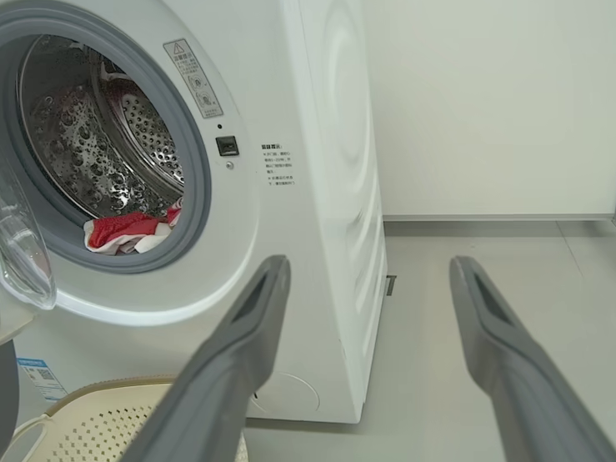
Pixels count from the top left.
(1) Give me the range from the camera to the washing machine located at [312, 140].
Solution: 44.3 centimeters.
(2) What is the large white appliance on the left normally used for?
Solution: It is normally used for washing clothes and other fabrics.
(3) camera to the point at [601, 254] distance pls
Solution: 96.8 centimeters.
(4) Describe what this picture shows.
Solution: Two grey gripper fingers are in front of an open white front-loading washing machine with red and white fabric inside, and a cream basket with holes sits below it on a pale floor.
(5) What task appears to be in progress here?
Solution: The gripper seems to be moving laundry between the machine and the basket.
